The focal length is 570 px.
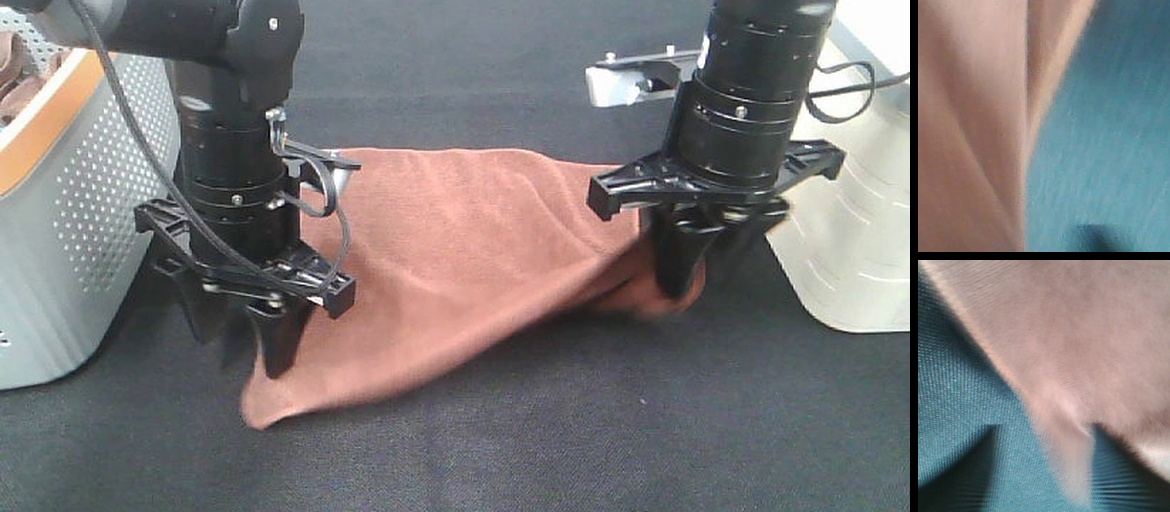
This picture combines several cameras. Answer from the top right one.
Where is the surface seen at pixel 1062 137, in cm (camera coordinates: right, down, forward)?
(0.7, 0.4, 22.1)

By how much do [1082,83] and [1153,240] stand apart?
0.077 m

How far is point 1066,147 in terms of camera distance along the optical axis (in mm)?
223

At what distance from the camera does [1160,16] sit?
0.651 feet

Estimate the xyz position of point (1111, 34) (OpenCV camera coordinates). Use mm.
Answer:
(24, -32, 202)

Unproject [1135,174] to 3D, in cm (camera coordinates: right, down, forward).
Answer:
(3.5, 1.9, 22.7)

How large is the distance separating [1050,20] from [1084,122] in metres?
0.042

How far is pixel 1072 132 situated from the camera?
220mm

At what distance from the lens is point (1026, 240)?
0.795ft

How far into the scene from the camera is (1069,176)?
0.229m

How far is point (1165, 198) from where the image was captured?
0.758 ft

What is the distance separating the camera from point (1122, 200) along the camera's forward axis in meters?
0.232

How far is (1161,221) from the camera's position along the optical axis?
9.29 inches

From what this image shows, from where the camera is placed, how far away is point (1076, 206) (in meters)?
0.235
